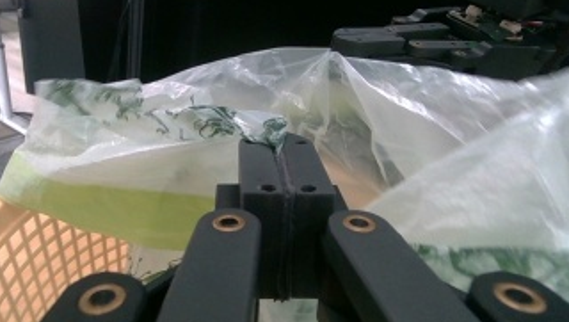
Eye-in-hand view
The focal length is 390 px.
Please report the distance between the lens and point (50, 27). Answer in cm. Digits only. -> 178.0
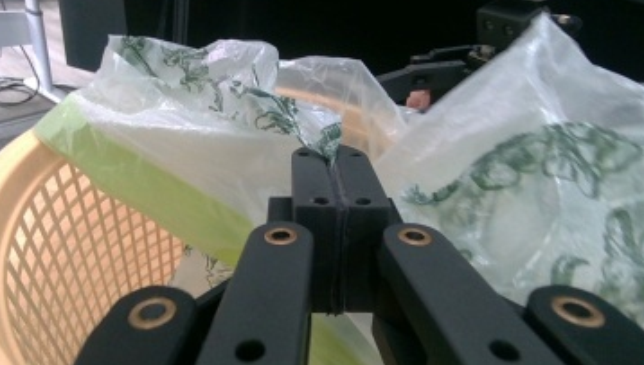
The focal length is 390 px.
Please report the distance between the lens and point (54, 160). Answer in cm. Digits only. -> 19.5
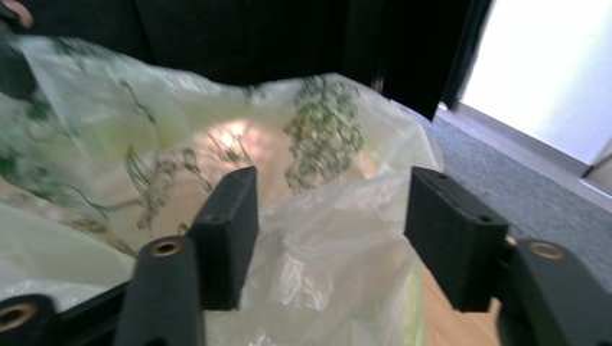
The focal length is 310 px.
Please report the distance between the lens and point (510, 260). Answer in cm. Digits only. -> 7.1
